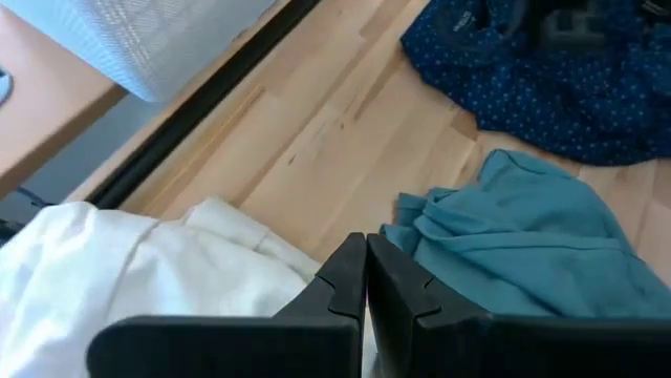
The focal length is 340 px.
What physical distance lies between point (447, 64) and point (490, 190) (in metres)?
0.175

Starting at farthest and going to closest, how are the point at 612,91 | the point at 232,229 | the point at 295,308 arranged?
the point at 612,91
the point at 232,229
the point at 295,308

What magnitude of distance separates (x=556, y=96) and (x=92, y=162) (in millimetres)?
546

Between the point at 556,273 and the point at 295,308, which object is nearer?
the point at 295,308

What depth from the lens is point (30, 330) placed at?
0.717 feet

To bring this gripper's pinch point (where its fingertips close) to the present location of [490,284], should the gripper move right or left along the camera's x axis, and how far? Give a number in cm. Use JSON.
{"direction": "right", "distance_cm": 13.0}

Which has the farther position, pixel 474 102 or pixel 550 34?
pixel 474 102

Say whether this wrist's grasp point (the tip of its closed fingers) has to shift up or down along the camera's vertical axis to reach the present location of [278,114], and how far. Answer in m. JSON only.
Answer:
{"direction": "up", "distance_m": 0.108}

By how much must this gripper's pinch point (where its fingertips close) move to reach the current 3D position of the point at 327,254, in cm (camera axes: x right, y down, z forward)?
(-2.1, 4.5, 23.8)

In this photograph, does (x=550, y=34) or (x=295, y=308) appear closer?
(x=295, y=308)

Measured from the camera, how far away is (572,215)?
350 millimetres

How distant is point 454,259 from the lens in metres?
0.324

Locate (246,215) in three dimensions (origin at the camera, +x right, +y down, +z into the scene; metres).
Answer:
(-0.086, 0.022, 0.320)

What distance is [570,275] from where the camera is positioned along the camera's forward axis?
31.2 cm

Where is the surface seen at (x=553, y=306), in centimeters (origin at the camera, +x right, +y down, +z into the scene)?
(19.2, 10.2, 30.0)

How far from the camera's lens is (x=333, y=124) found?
1.310 feet

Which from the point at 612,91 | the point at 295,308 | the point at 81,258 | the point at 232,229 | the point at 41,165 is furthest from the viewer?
the point at 612,91

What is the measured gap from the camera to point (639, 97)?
415 millimetres

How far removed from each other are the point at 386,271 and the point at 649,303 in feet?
1.359

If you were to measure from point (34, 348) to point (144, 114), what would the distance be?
0.800ft

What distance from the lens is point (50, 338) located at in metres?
0.217

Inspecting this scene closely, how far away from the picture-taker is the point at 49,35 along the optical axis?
37.6 cm

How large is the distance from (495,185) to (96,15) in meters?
0.398

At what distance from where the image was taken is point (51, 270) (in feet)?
0.756

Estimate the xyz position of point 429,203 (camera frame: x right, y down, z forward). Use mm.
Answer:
(92, 11, 344)

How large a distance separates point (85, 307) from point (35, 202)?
0.191 meters

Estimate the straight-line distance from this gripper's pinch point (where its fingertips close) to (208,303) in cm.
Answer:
18.4
